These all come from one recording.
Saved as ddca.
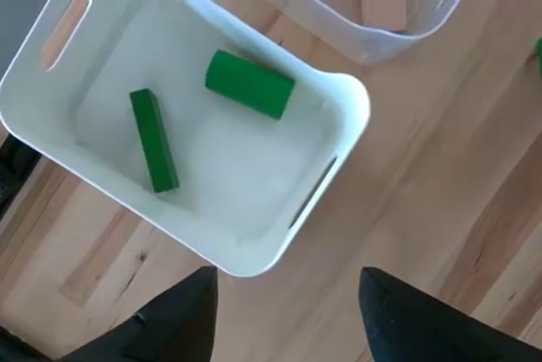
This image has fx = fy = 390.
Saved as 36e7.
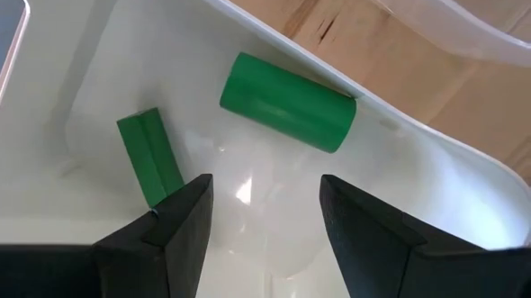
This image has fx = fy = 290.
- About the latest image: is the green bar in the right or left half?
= left
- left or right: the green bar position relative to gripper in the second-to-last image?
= left
